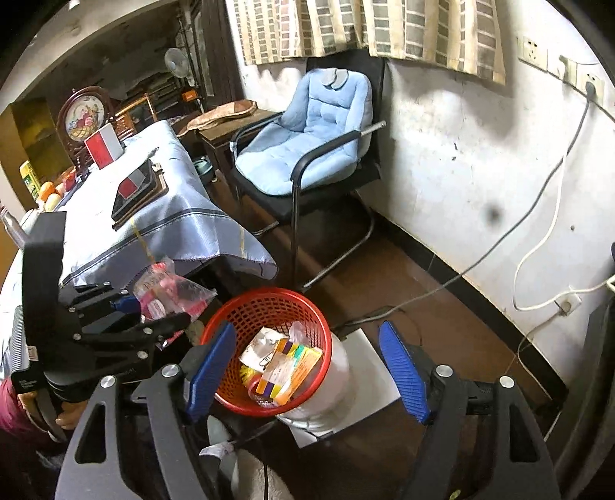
Q1. is the blue cushion at column 285, row 146 more distant from the lens than the dark tablet at column 133, row 193
Return JSON.
A1. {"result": true}

Q2. Does the blue-grey cloth at column 169, row 215 lie farther from the camera than the basket at column 264, row 294? Return JSON.
A2. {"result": false}

Q3. Tell me the distance from the viewpoint to the spot at column 465, row 116. (in millimetres) Return JSON.
A3. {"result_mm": 481}

Q4. What distance is the white tub at column 334, row 385 from the camera at (millimetres)? Return JSON.
A4. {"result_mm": 425}

Q5. Checking: how far is the spot at column 474, row 284 from my camera right now (millimetres)? Return JSON.
A5. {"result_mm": 787}

Q6. Which object, the spot at column 469, row 255 or the spot at column 185, row 210, has more distance to the camera? Return JSON.
A6. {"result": "spot at column 469, row 255"}

Q7. Are the camera and the spot at column 243, row 66 separated by more than 970mm? Return JSON.
A7. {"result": true}

Q8. How far from the blue-grey cloth at column 169, row 215 is the spot at column 469, row 255 (millimetres)? Return JSON.
A8. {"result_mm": 930}

